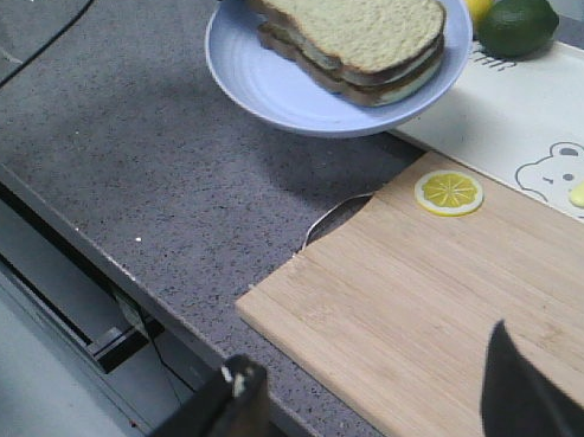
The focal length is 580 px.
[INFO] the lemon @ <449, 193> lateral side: right
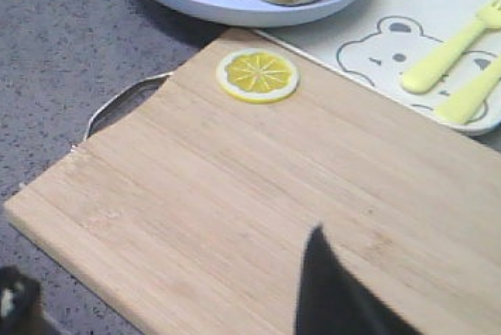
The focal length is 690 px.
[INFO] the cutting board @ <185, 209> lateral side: right
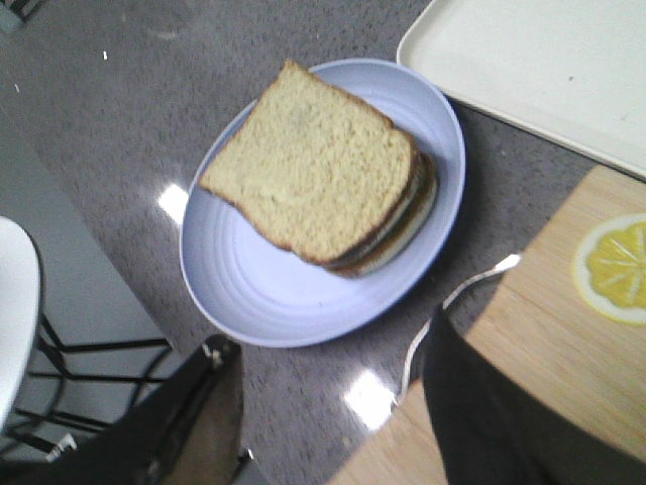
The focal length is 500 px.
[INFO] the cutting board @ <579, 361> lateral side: right
